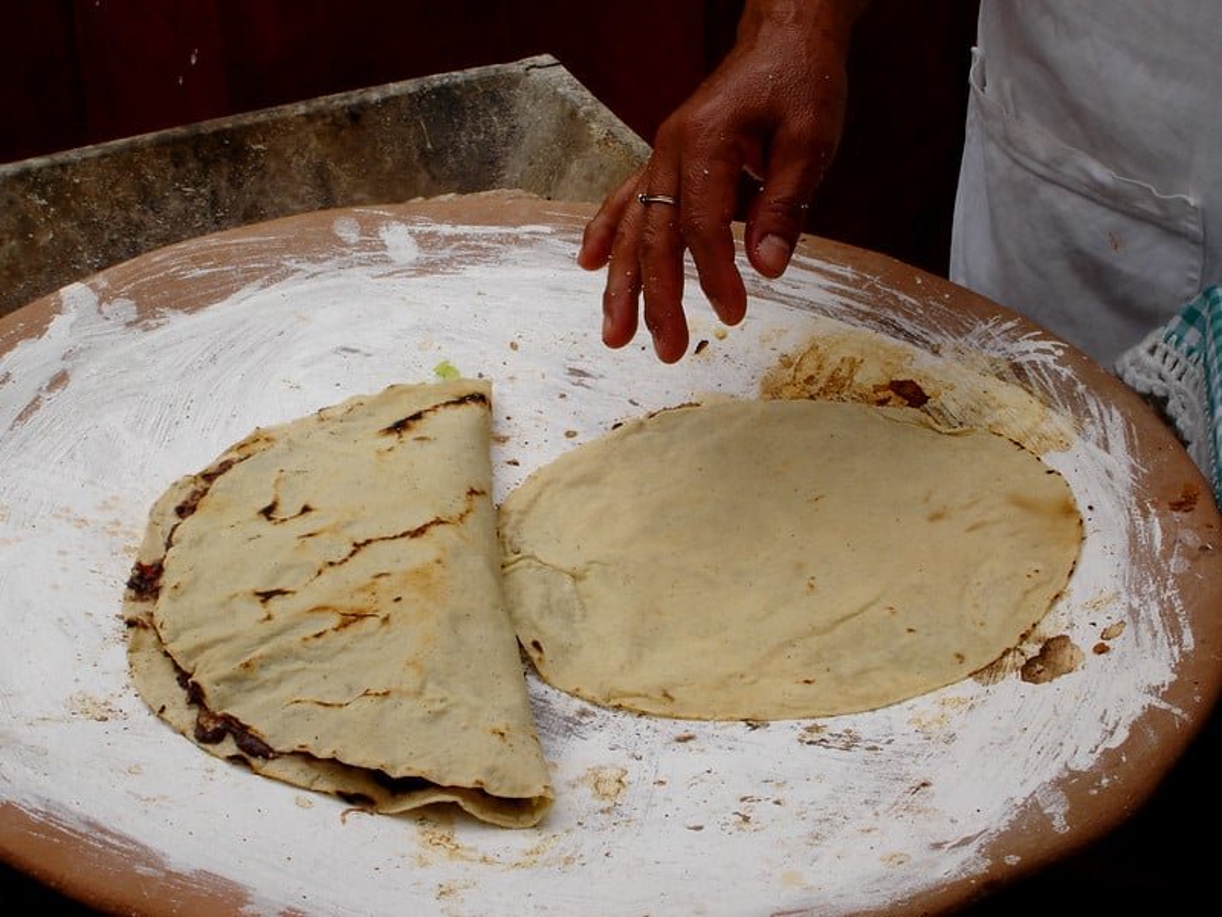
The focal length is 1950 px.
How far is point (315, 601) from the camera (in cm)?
94.1
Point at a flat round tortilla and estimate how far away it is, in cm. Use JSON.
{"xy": [779, 557], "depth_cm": 99.5}
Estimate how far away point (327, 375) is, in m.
1.09
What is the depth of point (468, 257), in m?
1.17
